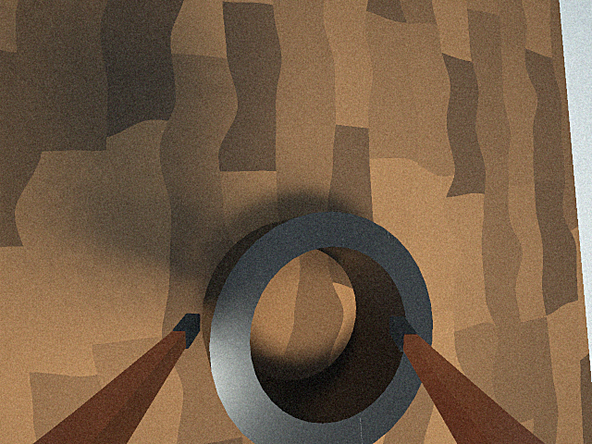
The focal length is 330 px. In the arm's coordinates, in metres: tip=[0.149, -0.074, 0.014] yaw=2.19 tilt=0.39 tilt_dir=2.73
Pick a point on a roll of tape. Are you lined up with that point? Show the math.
Roll of tape: pixel (366, 360)
Spot straight below the gripper: (263, 302)
Error right in the image ≈ 0.052 m
Error up in the image ≈ -0.029 m
Image right, in the arm's axes = (cos(yaw), sin(yaw)) = (cos(2.19), sin(2.19)) = (-0.580, 0.814)
Image up, in the arm's axes = (-sin(yaw), cos(yaw)) = (-0.814, -0.580)
Move = error right · image right + error up · image up = 0.052 · (-0.580, 0.814) + (-0.029) · (-0.814, -0.580) = (-0.007, 0.059) m
Target = tip + move = (0.149, -0.074) + (-0.007, 0.059) = (0.142, -0.015) m
Length of the move = √((-0.007)² + 0.059²) = 0.059 m
Lined up (within 0.02 m)? 0.059 ≥ 0.02, so no
